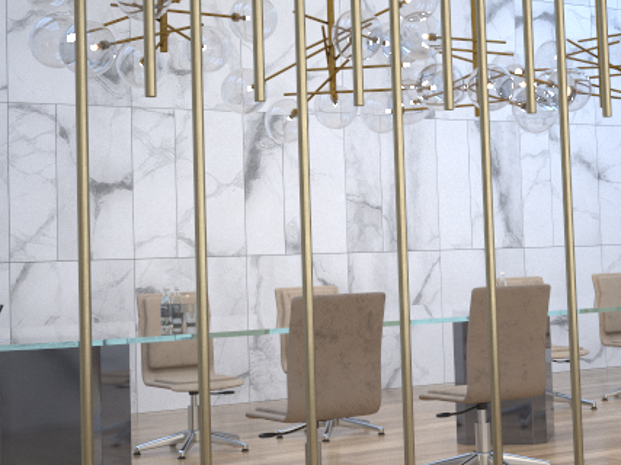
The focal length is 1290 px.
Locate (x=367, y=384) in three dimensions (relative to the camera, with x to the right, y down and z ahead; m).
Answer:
(0.27, 0.72, 6.13)

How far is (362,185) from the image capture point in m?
11.8

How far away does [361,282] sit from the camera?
11.7 m

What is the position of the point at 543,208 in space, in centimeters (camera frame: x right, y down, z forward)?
(233, -24, 1276)

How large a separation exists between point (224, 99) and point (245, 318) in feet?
4.37

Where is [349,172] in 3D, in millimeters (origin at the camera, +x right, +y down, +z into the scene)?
(360, -550, 11724)

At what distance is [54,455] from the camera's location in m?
6.55

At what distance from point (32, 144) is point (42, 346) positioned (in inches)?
192

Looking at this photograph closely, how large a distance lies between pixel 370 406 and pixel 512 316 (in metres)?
0.91

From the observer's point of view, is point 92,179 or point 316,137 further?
point 316,137

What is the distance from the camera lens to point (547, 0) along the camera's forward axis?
12893mm

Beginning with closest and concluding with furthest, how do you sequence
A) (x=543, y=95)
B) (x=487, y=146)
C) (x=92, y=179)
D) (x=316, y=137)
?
(x=487, y=146) < (x=543, y=95) < (x=92, y=179) < (x=316, y=137)

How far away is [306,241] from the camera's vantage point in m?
2.75

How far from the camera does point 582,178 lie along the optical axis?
1301cm

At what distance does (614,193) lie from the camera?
43.3 ft

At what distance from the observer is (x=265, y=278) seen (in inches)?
445

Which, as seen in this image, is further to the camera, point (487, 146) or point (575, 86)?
point (575, 86)

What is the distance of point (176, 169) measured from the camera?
35.9ft

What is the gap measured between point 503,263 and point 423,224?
1.00 meters

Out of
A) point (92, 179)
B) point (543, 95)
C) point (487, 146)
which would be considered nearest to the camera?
point (487, 146)

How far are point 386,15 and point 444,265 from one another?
2418 mm

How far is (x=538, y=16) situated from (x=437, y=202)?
2305mm
